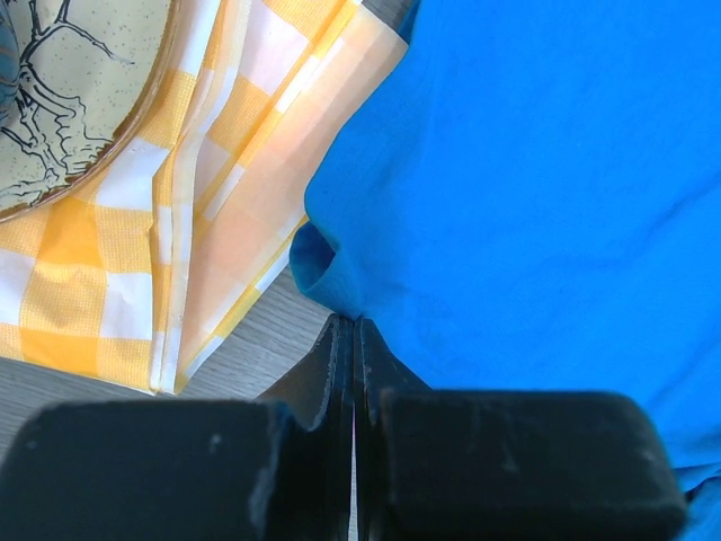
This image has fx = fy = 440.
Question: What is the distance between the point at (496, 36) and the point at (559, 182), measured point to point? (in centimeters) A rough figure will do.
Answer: 8 cm

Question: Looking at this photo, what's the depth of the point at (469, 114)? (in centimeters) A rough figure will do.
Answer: 20 cm

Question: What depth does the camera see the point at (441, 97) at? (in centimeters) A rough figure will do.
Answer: 19 cm

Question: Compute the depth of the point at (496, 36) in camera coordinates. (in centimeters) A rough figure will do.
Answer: 19 cm

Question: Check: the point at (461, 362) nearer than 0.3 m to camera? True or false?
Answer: true

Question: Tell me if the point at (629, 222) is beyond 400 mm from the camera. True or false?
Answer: false

